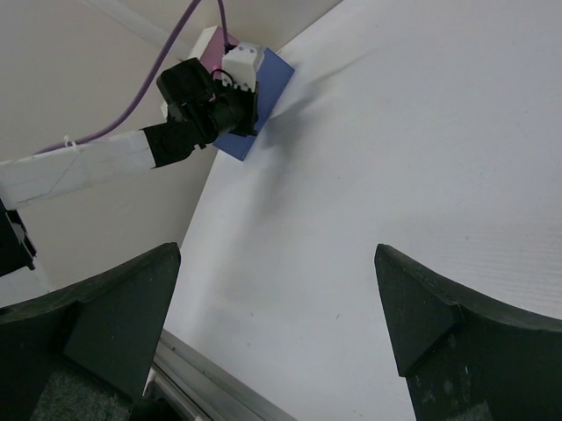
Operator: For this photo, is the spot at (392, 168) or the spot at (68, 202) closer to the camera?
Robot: That's the spot at (392, 168).
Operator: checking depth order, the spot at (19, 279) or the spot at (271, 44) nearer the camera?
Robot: The spot at (19, 279) is in front.
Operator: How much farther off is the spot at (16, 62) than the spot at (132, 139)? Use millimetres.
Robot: 253 millimetres behind.
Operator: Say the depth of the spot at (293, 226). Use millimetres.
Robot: Its depth is about 488 millimetres.
